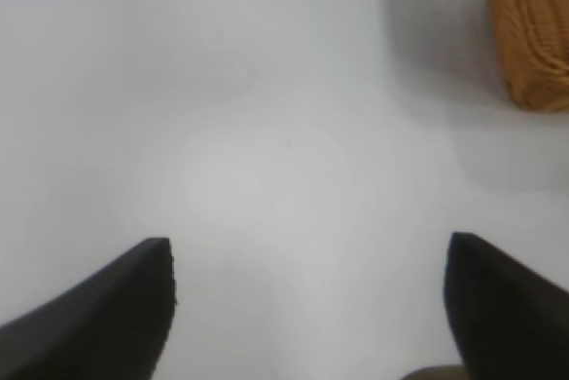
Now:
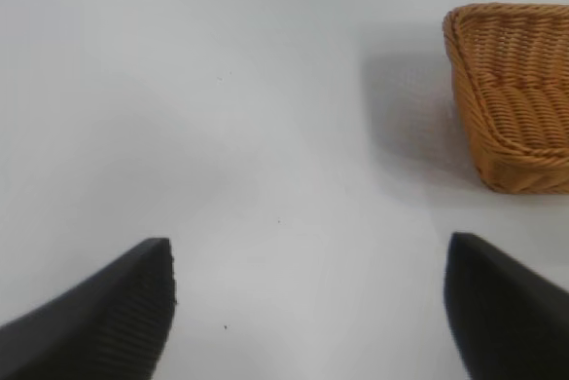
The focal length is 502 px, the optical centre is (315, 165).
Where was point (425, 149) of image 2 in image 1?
[448, 57]
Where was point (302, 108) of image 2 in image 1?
[311, 4]
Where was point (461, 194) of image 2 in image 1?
[485, 111]
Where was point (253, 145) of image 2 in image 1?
[255, 49]
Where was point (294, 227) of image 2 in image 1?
[299, 145]
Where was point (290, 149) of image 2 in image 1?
[296, 54]
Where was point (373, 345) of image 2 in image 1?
[380, 274]
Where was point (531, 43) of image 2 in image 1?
out of view
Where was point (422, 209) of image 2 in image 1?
[441, 127]
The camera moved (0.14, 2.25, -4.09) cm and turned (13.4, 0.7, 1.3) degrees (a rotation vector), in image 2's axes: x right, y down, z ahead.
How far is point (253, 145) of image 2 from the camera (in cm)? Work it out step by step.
In image 1: (255, 49)
Lens distortion: small
With the camera's turn undone = (255, 49) rotated by (-13.4, -0.7, -1.3) degrees = (249, 170)
Shift in y = 170 - 145 = 25 px
Pixels from centre = 170 - 165 = 5 px
Depth = (focal length * move down - pixels from centre * move ahead) / shift = (502 * 2.25 - 5 * (-4.09)) / 25 = (1129.5 - (-20.45)) / 25 = 1149.95 / 25 = 46.0 cm
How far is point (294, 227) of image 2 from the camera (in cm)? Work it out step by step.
In image 1: (299, 145)
Lens distortion: small
With the camera's turn undone = (299, 145) rotated by (-13.4, -0.7, -1.3) degrees = (293, 264)
Shift in y = 264 - 227 = 37 px
Pixels from centre = 264 - 165 = 99 px
Depth = (focal length * move down - pixels from centre * move ahead) / shift = (502 * 2.25 - 99 * (-4.09)) / 37 = (1129.5 - (-404.91)) / 37 = 1534.41 / 37 = 41.5 cm
